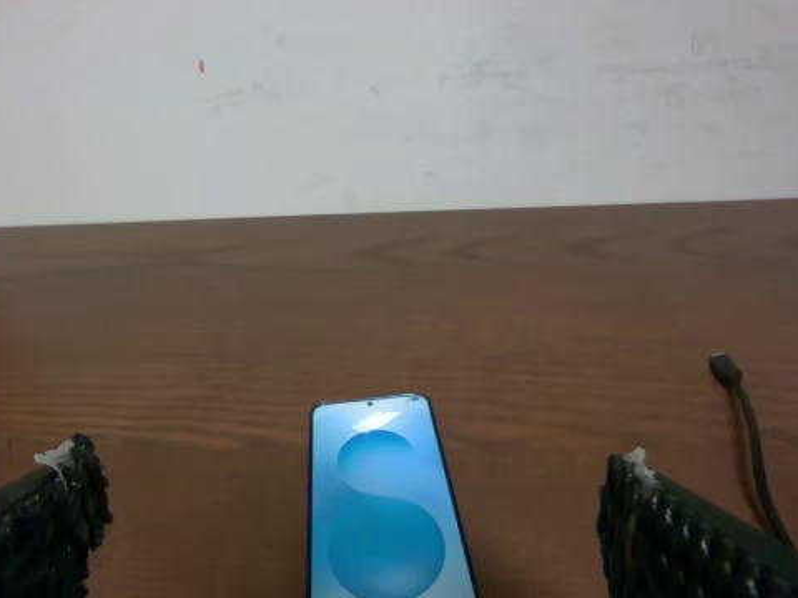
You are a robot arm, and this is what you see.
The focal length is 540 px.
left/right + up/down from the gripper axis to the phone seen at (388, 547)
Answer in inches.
Right: 0.6 inches and down: 5.5 inches.
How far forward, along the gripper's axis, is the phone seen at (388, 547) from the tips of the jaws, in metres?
About 0.101 metres.
